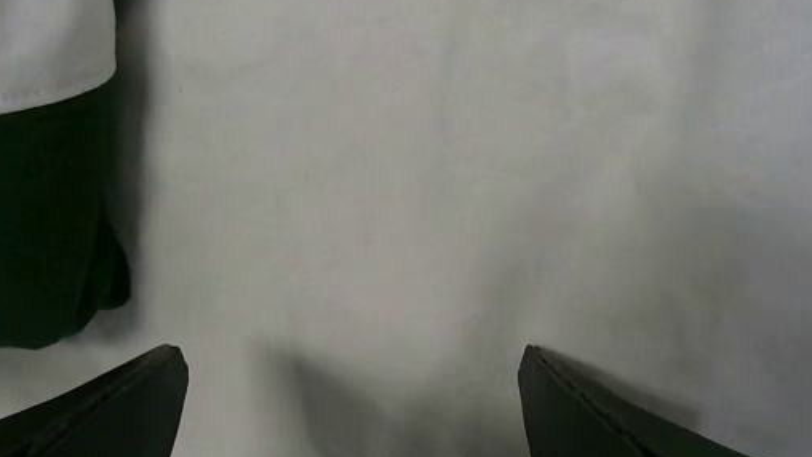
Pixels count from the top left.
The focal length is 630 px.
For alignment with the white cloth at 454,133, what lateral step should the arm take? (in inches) Maybe 0.9 in to the right.
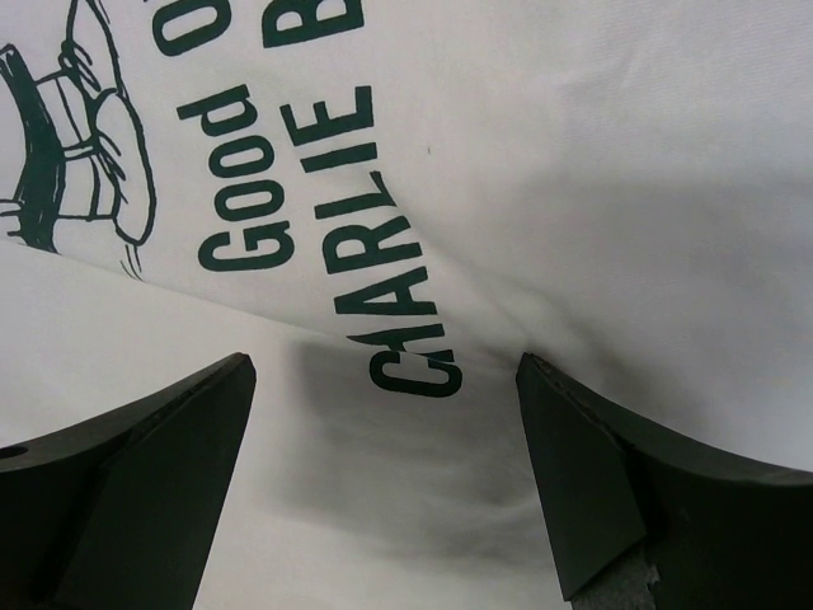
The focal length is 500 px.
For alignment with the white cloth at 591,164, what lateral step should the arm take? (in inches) Maybe 2.1 in to the right.
